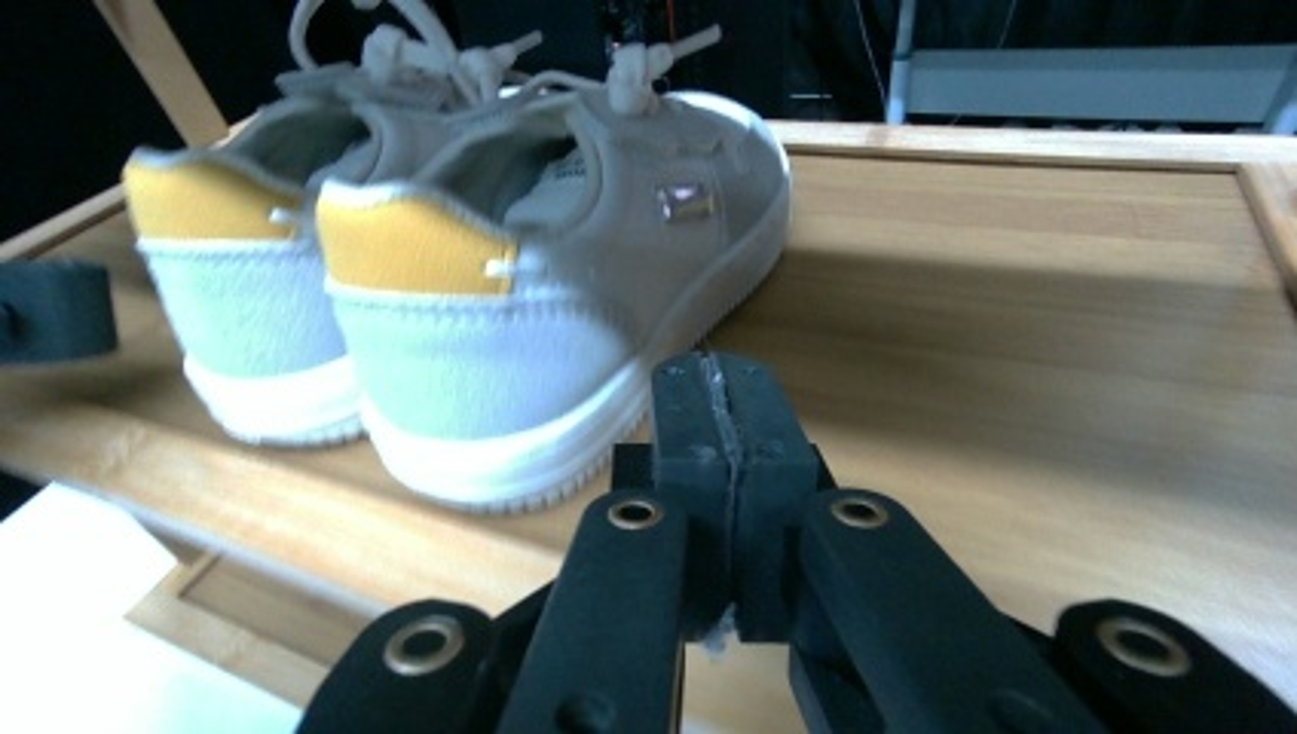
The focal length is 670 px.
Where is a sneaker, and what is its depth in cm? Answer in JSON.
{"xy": [546, 264], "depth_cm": 11.5}
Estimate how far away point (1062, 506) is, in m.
0.126
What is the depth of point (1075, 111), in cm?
145.8
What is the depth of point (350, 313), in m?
0.120
